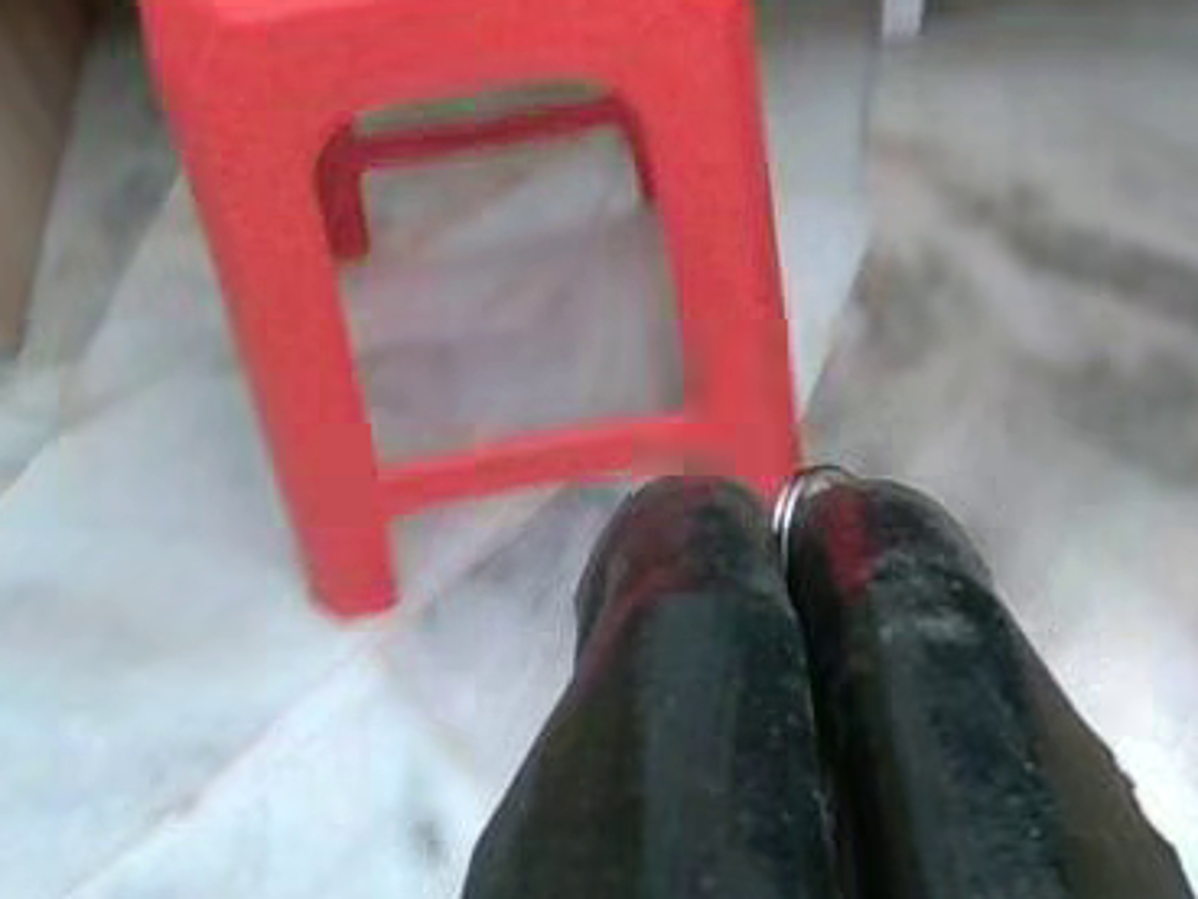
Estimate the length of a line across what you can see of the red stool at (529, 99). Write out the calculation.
Real size ~ 27.3 cm
Edges: (196, 200), (751, 33)
Apparent size = sqrt((751 - 196)**2 + (200 - 33)**2) = 580 px
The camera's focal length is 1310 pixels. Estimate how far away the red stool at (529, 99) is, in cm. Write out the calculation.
Distance = focal length * real size / apparent size = 1310 * 27.3 / 580 = 61.7 cm
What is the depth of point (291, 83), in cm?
57.1
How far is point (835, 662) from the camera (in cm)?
7.0
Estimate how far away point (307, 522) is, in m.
0.797
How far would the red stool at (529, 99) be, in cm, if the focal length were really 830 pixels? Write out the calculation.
Distance = focal length * real size / apparent size = 830 * 27.3 / 580 = 39.1 cm
